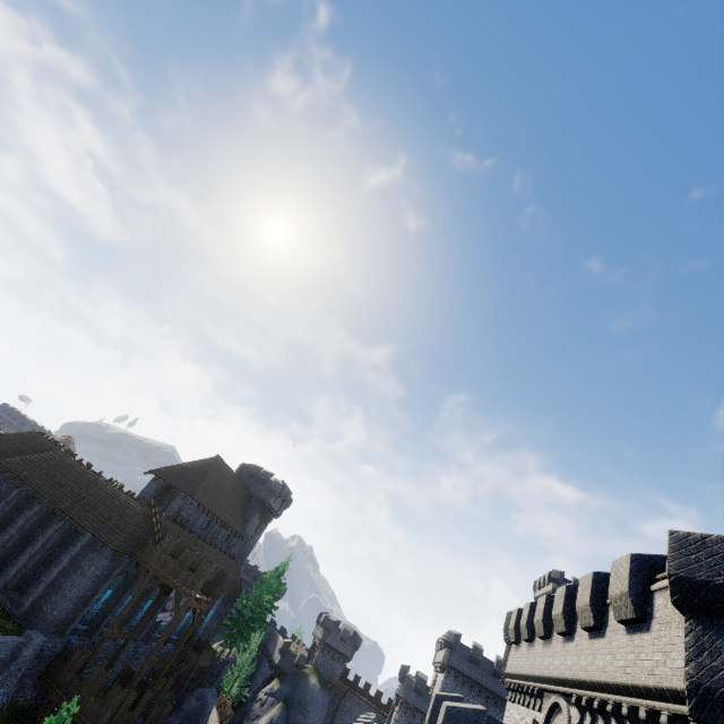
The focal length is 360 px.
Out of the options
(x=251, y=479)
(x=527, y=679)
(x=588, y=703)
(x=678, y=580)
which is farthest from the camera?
(x=251, y=479)

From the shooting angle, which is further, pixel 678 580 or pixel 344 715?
pixel 344 715

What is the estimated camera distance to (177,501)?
38.1 meters

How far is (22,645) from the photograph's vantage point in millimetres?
22453

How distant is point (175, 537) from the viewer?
3478cm

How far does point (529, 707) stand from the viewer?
57.5ft

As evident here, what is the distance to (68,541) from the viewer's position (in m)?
27.8

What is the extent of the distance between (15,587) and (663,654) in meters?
37.5

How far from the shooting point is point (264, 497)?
5241 cm

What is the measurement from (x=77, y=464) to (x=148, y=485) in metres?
7.97

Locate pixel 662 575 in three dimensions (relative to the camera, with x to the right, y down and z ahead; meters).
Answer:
(8.70, 6.18, 10.48)

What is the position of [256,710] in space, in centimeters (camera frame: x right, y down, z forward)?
(-1479, 4881, 5062)

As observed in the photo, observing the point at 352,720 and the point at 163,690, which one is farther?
the point at 352,720

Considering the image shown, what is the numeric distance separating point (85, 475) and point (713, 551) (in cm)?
4128

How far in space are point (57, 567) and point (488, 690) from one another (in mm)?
49011

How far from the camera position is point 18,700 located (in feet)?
75.6

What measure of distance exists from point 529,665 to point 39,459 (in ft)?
136

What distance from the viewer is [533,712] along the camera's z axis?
1738 centimetres

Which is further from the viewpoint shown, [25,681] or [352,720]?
[352,720]

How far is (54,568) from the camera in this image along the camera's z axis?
2638cm

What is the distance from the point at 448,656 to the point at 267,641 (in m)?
36.5

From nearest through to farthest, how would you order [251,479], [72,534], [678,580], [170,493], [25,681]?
[678,580] → [25,681] → [72,534] → [170,493] → [251,479]

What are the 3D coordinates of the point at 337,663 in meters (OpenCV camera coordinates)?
(-3.88, 48.15, 57.81)
